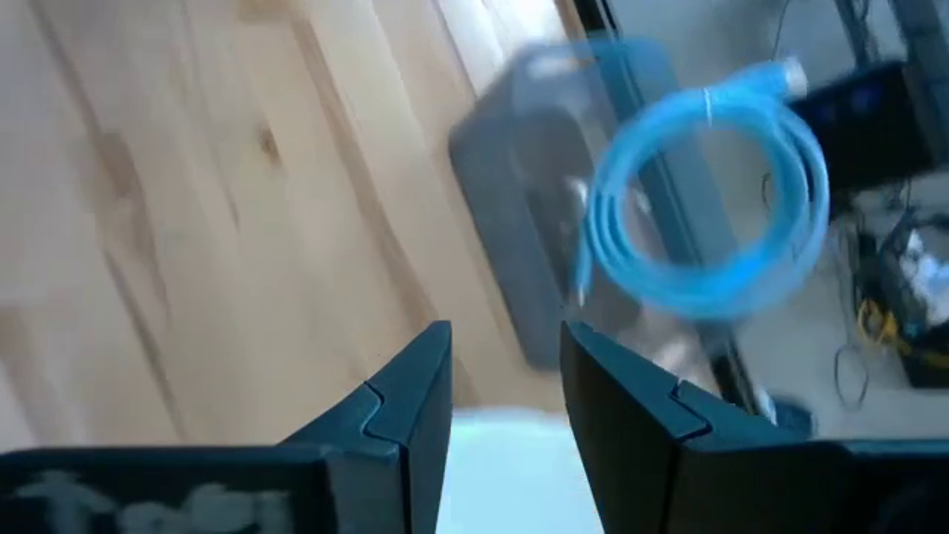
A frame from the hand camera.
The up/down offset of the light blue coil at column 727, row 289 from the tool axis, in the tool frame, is 6.6 cm down.
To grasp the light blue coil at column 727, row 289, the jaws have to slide right.
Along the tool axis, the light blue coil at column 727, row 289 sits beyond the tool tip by 18.6 cm.
